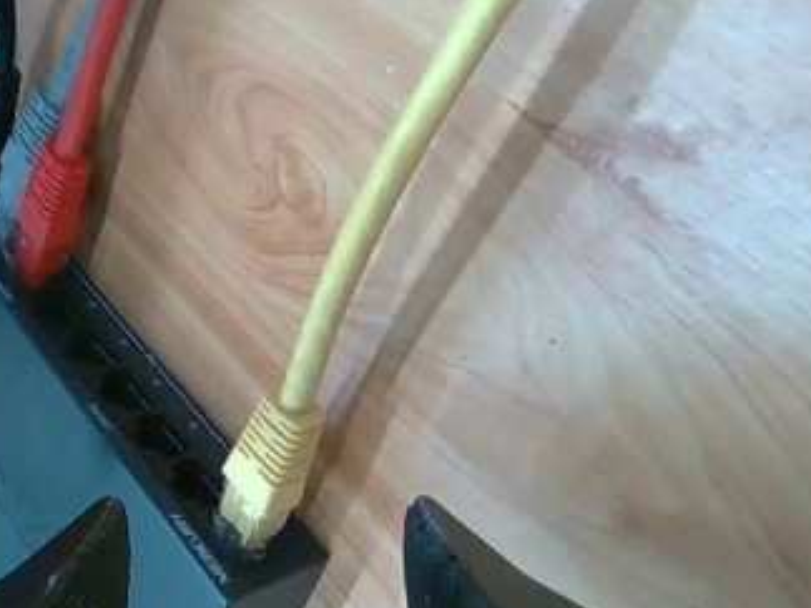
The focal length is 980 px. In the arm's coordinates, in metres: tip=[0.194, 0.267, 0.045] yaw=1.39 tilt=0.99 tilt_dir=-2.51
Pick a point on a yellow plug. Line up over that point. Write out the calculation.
Yellow plug: at (272, 458)
Going straight down, the gripper lands at: (409, 473)
Error right in the picture ≈ -0.017 m
Error up in the picture ≈ 0.003 m
Picture right, in the arm's axes = (cos(yaw), sin(yaw)) = (cos(1.39), sin(1.39)) = (0.180, 0.984)
Picture up, in the arm's axes = (-sin(yaw), cos(yaw)) = (-0.984, 0.180)
Move = error right * picture right + error up * picture up = -0.017 * (0.180, 0.984) + 0.003 * (-0.984, 0.180) = (-0.006, -0.016) m
Goal = tip + move = (0.194, 0.267) + (-0.006, -0.016) = (0.188, 0.251) m
Distance to move = sqrt((-0.006)^2 + (-0.016)^2) = 0.017 m
Already lined up (within 0.02 m)? 0.017 < 0.02, so yes
